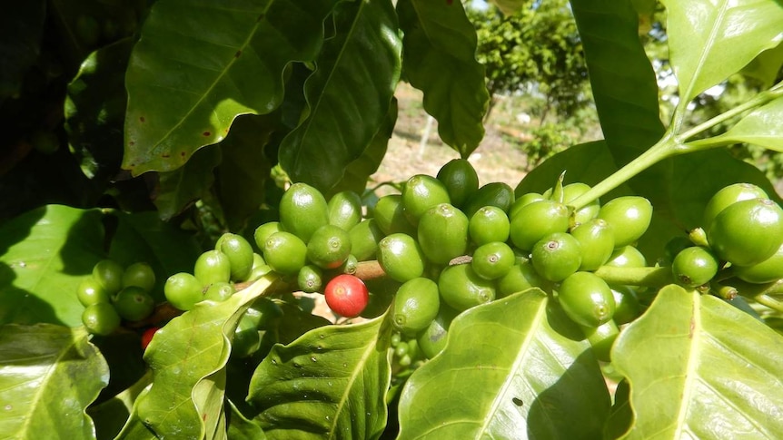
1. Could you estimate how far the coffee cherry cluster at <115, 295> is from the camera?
About 22.5 centimetres
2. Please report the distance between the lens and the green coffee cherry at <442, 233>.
About 19.8 centimetres
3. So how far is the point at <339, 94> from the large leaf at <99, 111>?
About 8.1 centimetres
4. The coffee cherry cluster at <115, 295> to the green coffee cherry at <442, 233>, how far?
About 9.8 centimetres
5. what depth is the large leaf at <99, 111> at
About 26.4 centimetres
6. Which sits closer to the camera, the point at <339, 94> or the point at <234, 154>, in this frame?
The point at <339, 94>
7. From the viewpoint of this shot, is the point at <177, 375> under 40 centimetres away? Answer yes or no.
Yes
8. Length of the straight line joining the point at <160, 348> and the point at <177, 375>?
About 0.8 centimetres
